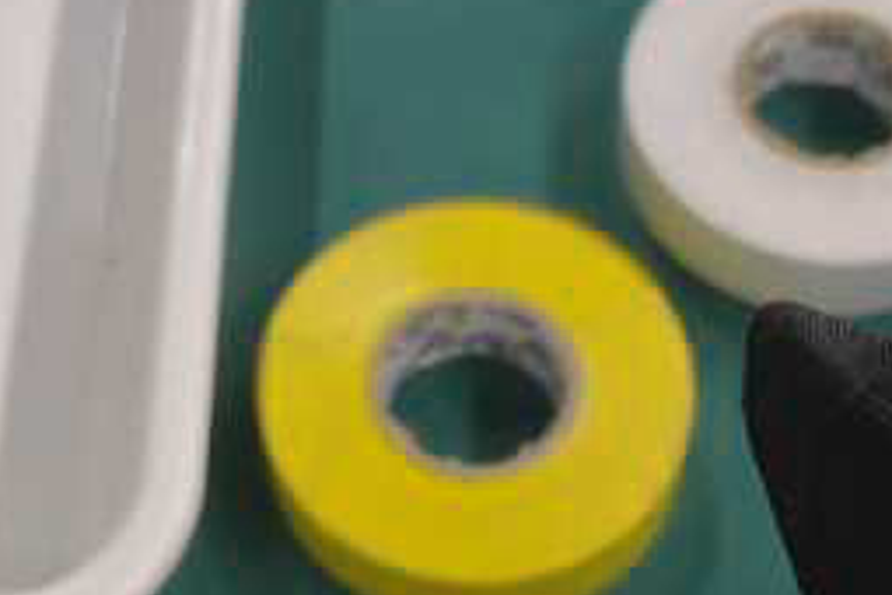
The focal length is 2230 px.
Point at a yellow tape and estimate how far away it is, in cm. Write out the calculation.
Location: (515, 540)
Opposite edges: (260, 414), (690, 414)
Span in pixels = 690 - 260 = 430 px
Actual span ≈ 7.3 cm
Depth = focal length × actual span / span in pixels = 2230 × 7.3 / 430 = 37.9 cm
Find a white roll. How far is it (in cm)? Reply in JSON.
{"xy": [876, 232], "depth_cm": 39.5}
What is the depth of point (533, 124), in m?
0.43
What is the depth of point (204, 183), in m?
0.38
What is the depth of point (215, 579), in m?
0.38
